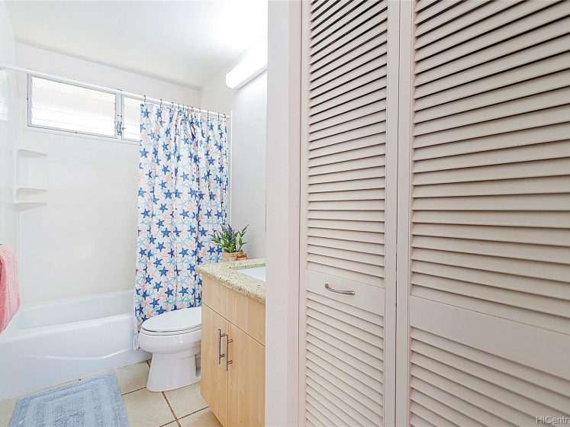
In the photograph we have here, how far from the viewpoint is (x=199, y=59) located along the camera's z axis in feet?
8.97

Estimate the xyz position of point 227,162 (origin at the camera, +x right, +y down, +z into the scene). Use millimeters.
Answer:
(-552, -485, 2838)

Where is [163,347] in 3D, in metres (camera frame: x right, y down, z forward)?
(-0.79, 0.88, 1.95)

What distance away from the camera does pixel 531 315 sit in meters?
0.53

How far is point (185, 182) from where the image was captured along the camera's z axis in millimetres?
2578

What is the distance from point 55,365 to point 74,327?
0.85 feet

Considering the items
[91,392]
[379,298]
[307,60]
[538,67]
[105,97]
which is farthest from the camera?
[105,97]

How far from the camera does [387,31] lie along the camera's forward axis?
29.4 inches

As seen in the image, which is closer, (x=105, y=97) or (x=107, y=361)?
(x=107, y=361)

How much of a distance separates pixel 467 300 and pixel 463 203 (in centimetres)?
20

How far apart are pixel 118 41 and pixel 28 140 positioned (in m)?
1.17

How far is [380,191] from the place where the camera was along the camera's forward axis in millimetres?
783

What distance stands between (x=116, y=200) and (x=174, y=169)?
2.97ft

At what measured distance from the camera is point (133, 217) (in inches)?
121

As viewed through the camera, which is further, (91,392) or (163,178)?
(163,178)

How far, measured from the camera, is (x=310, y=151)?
3.30 feet

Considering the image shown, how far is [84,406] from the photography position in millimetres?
1844

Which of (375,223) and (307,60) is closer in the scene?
(375,223)

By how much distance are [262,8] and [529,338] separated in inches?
91.7

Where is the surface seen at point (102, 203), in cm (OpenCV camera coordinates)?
(-179, -9, 292)

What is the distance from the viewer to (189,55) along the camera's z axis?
2.66m

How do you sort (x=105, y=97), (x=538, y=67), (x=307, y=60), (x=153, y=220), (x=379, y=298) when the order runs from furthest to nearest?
(x=105, y=97) > (x=153, y=220) > (x=307, y=60) > (x=379, y=298) > (x=538, y=67)

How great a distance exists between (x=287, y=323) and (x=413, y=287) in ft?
1.61
